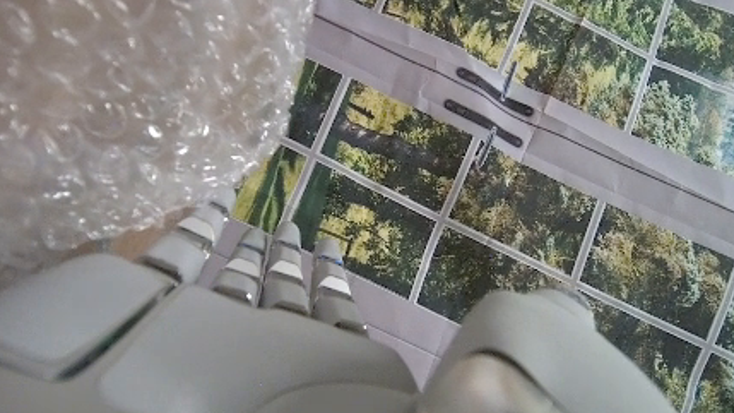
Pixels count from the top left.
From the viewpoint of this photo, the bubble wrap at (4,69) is eight centimetres away.
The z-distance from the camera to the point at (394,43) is fifty-five centimetres.
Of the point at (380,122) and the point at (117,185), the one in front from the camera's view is the point at (117,185).
